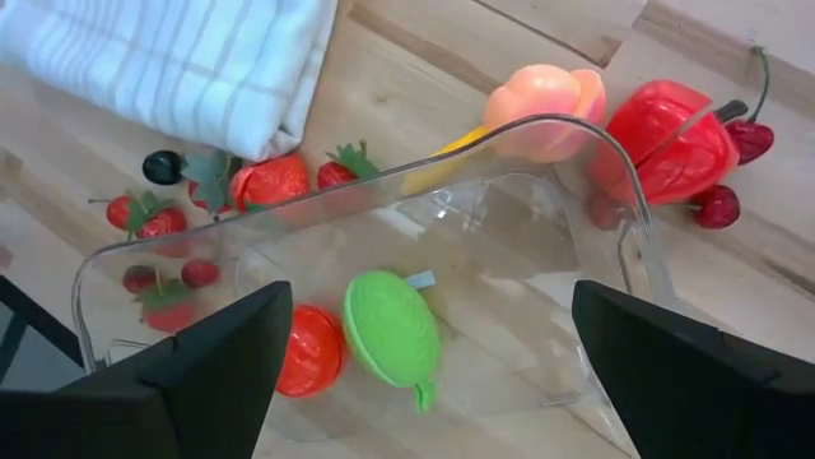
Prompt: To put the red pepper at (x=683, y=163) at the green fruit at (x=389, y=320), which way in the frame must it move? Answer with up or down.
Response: down

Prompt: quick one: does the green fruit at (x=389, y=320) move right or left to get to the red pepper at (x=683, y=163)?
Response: right

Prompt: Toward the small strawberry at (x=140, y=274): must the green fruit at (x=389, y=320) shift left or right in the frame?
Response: left

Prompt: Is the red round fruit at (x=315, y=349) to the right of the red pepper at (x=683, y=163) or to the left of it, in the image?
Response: left

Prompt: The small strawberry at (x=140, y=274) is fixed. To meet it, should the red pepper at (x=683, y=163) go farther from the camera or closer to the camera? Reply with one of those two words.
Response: farther

